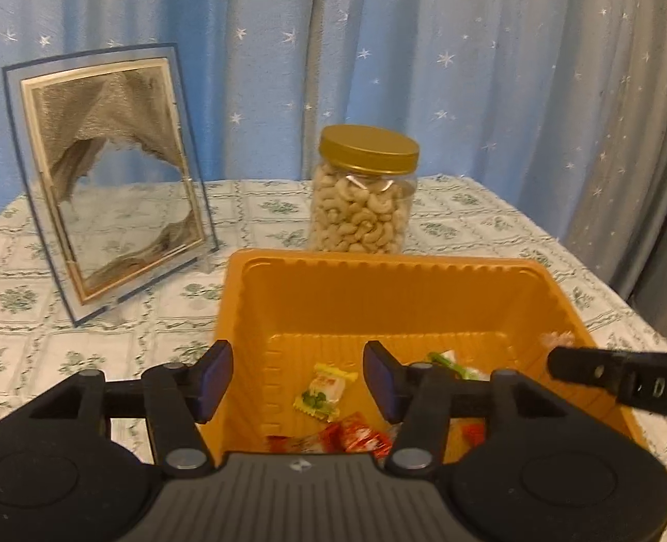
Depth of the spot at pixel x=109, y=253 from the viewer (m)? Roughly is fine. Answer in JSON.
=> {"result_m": 0.29}
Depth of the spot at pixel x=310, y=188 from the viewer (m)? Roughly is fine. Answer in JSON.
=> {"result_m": 0.58}
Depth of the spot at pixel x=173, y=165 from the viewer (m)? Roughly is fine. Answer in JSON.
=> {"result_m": 0.33}
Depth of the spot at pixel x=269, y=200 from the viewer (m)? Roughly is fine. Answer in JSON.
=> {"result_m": 0.53}
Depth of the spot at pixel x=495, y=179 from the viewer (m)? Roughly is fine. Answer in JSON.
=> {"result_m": 0.83}
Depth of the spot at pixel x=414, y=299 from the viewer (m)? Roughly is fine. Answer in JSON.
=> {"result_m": 0.31}
